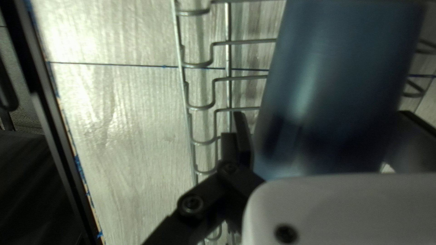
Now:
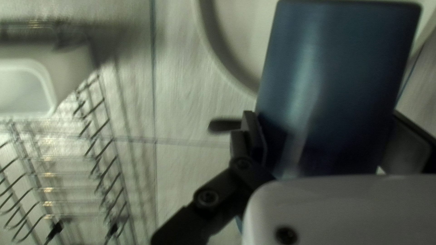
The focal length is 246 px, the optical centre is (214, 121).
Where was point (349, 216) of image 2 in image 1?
on the gripper
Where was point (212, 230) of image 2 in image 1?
on the gripper
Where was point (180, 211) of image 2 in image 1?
on the gripper
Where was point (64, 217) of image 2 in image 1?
hidden
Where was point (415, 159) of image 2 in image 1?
on the gripper
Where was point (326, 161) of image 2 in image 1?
moved
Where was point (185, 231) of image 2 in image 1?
on the gripper
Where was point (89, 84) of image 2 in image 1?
out of view
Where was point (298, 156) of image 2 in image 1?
moved
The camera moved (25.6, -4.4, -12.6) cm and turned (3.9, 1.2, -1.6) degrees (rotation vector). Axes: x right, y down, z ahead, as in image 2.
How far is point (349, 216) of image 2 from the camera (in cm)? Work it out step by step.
Same point in image 1: it moves with the camera, so can't triangulate
Depth ≈ 7.2 cm
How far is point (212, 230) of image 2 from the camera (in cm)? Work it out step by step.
Same point in image 1: it moves with the camera, so can't triangulate
Depth ≈ 10.2 cm
